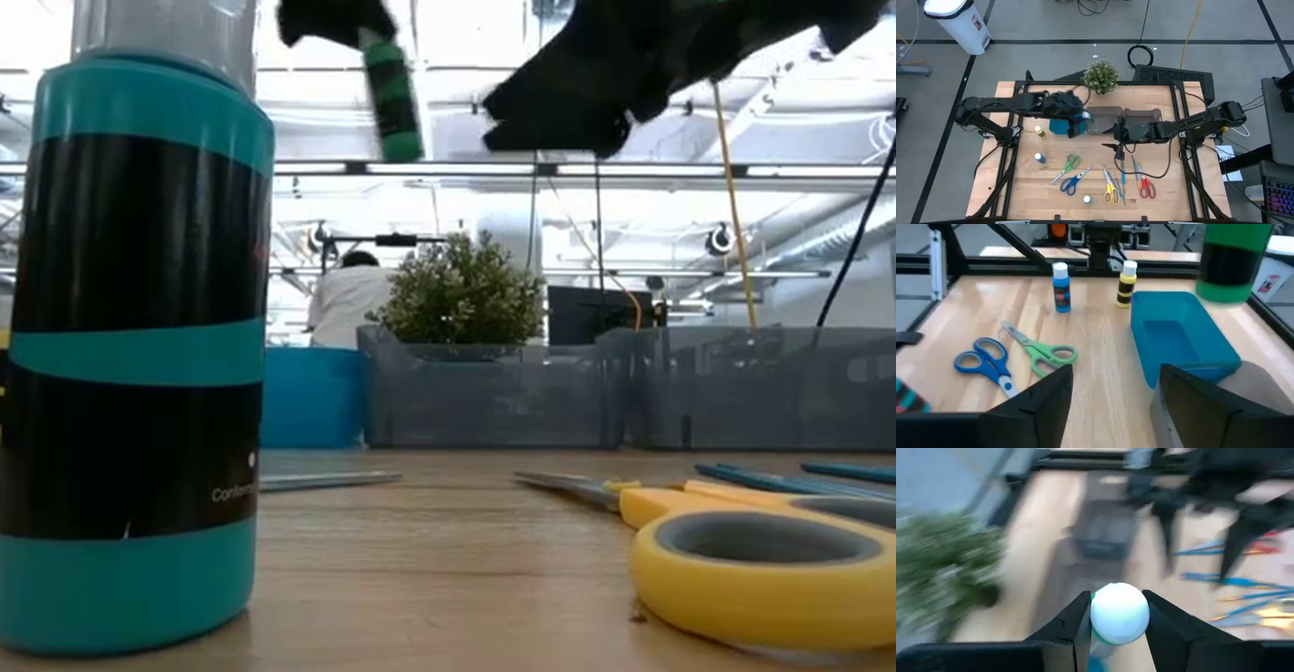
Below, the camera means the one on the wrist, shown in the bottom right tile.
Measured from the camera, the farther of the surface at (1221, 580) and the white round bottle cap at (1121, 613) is the surface at (1221, 580).
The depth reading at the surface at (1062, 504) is 53.5 cm.
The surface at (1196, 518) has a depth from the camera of 46.9 cm.
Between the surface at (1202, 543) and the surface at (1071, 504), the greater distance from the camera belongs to the surface at (1071, 504).
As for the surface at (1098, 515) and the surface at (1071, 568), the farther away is the surface at (1098, 515).
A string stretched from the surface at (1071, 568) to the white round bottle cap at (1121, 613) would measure 35.6 cm.
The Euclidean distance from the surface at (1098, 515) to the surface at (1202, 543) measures 24.9 cm.
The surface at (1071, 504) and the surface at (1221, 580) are 41.7 cm apart.
